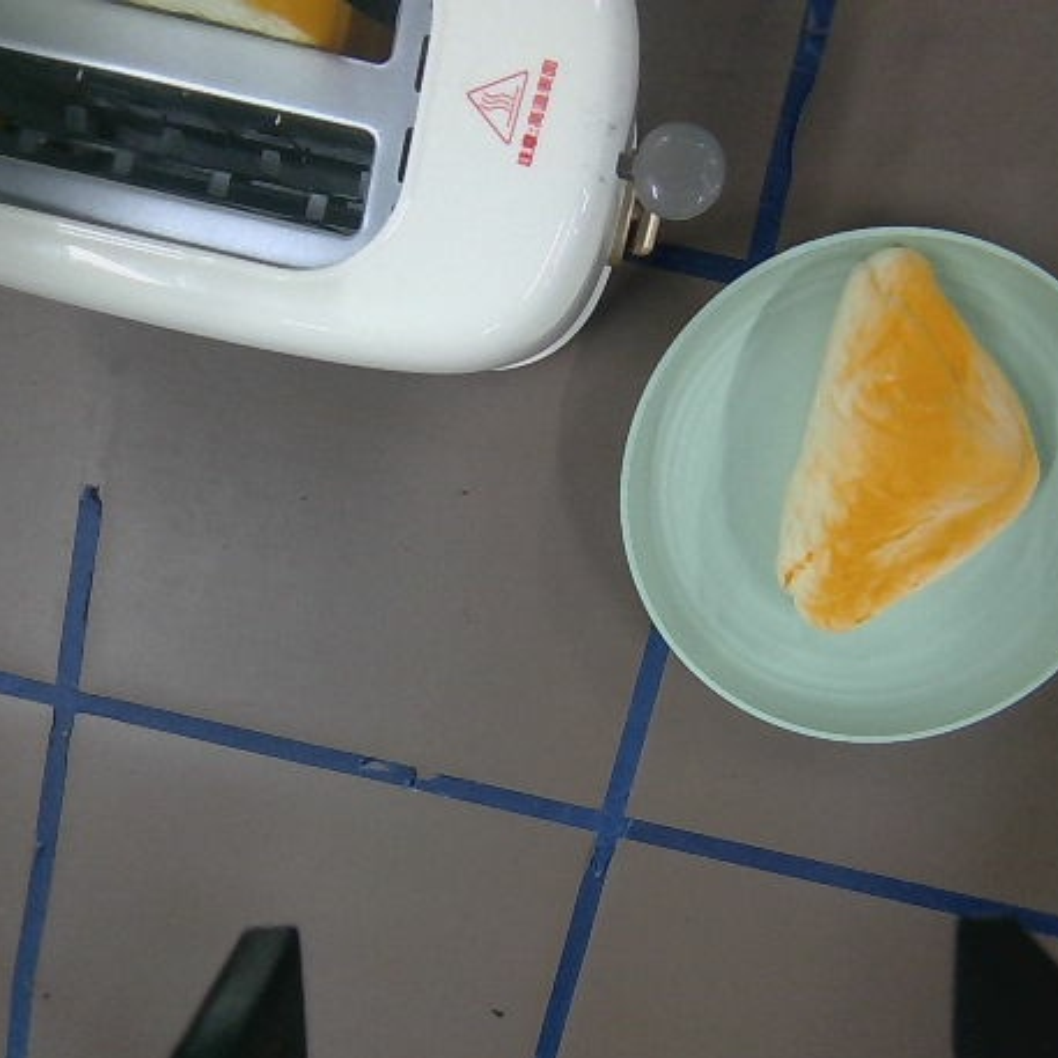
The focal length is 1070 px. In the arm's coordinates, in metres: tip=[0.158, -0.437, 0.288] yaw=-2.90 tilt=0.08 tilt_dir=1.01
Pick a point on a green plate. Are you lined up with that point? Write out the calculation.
Green plate: pixel (723, 579)
Going straight down, the gripper lands at: (613, 592)
Offset right in the image ≈ 0.045 m
Offset up in the image ≈ 0.005 m
Image right, in the arm's axes = (cos(yaw), sin(yaw)) = (cos(-2.90), sin(-2.90)) = (-0.971, -0.239)
Image up, in the arm's axes = (-sin(yaw), cos(yaw)) = (0.239, -0.971)
Move = offset right × image right + offset up × image up = 0.045 × (-0.971, -0.239) + 0.005 × (0.239, -0.971) = (-0.042, -0.016) m
Goal = tip + move = (0.158, -0.437) + (-0.042, -0.016) = (0.116, -0.453) m
Distance to move = √((-0.042)² + (-0.016)²) = 0.045 m
Lined up (within 0.02 m)? 0.045 ≥ 0.02, so no
